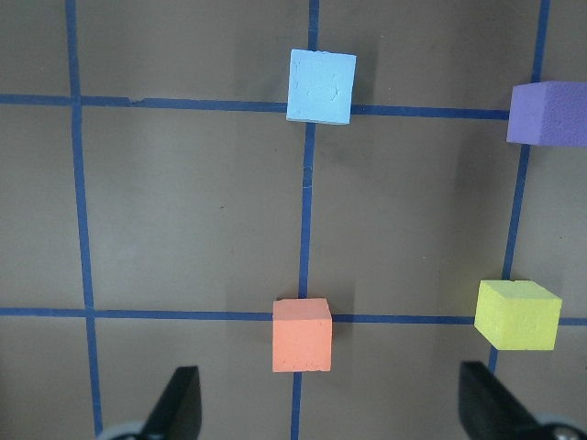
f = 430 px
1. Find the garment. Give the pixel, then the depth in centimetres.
No garment in view, so I can't say.
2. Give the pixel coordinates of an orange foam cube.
(302, 335)
